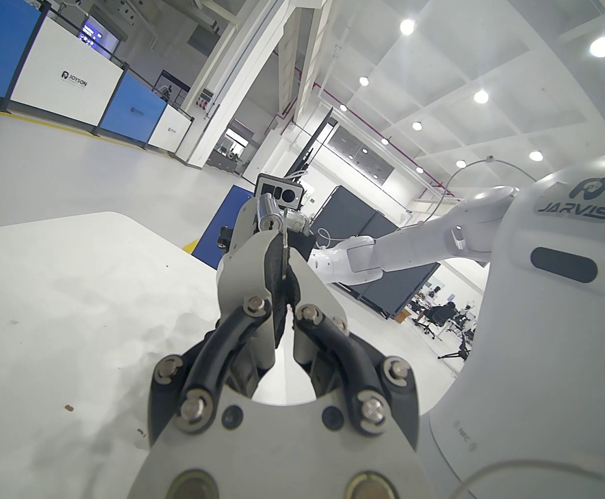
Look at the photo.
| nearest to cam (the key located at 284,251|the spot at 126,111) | key located at 284,251 |
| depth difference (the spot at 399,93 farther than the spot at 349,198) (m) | 1.39 |
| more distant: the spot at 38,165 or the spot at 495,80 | spot at 495,80 |
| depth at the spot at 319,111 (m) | 7.16 |
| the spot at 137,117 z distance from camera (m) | 3.86 |
